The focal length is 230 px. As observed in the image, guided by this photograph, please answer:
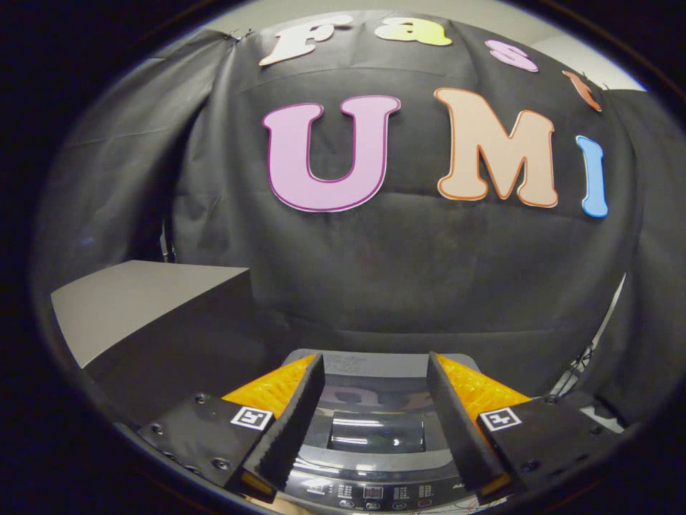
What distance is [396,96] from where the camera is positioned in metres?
0.37

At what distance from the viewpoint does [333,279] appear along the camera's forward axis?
1.764 feet

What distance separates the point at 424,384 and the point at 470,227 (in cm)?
36.4

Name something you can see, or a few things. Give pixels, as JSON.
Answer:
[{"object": "grey top-loading washing machine", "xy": [372, 458]}, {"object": "grey box", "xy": [149, 315]}]

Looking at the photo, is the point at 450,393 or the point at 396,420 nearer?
the point at 450,393

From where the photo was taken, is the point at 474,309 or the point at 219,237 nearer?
the point at 474,309

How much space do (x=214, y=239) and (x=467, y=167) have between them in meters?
0.64

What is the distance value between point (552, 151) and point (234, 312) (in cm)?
75.6

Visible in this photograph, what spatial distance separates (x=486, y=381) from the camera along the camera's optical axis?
0.281 ft

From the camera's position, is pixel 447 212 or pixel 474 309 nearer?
pixel 447 212

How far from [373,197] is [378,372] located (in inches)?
14.96

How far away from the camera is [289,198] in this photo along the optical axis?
1.647 ft

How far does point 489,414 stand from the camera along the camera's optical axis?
0.177 ft

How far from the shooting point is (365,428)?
0.24 meters

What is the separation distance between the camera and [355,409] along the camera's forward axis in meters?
0.28

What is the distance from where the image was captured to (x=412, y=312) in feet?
1.69

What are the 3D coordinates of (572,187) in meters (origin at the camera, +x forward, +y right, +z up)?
(0.348, 0.562, 0.222)

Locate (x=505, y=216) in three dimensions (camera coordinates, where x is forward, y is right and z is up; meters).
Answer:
(0.409, 0.344, 0.108)
